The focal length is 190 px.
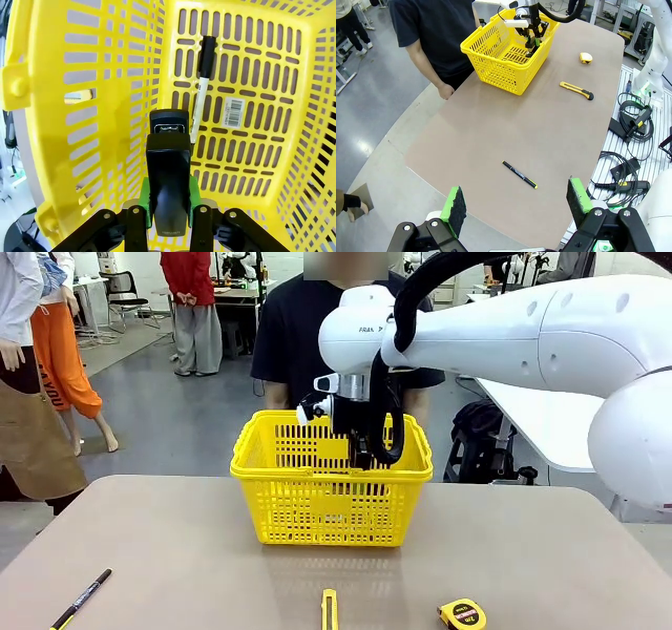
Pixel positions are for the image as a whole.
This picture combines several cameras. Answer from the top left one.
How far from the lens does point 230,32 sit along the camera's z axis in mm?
201

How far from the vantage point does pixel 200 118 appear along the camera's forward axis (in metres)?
0.233

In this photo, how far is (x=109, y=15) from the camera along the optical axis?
112 mm

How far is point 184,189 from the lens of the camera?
0.117 m

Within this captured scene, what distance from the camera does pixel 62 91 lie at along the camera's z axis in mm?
92

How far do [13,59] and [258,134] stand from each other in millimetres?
260

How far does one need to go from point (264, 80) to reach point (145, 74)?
0.477 ft

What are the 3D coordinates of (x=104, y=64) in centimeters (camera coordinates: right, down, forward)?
(-4.4, -4.7, 12.2)

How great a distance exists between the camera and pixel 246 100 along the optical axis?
0.730ft

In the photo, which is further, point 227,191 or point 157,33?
point 227,191

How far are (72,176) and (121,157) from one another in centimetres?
6.2

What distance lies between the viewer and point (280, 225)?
208 mm

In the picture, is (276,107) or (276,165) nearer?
(276,107)

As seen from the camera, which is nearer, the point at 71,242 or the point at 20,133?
the point at 71,242

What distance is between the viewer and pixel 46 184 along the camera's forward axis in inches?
3.61

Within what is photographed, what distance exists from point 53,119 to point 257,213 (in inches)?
11.13

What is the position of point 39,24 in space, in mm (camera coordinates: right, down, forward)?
(-60, -50, 65)
